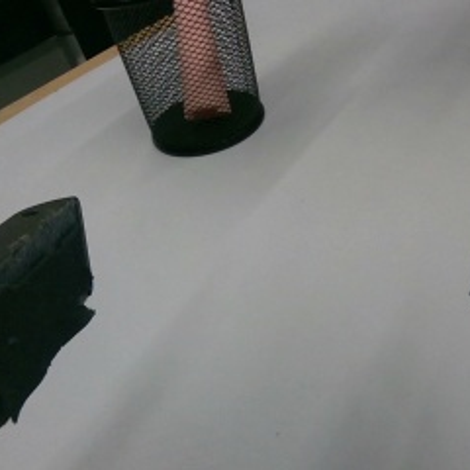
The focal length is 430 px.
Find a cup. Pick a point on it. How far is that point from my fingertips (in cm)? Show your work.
Where the fingertips would meet: at (290, 242), depth ≈ 11.2 cm
Cup: at (194, 83), depth ≈ 25.8 cm
Forward = object depth - fingertip depth = 25.8 - 11.2 = 14.6 cm
Right of the fingertips ≈ -4.5 cm
Down from the fingertips ≈ -9.4 cm
Distance = √(forward² + right² + down²) = √(14.6² + (-4.5)² + (-9.4)²) = 17.9 cm
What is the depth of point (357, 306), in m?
0.173
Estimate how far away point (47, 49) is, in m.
1.715
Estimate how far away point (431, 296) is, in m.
0.169
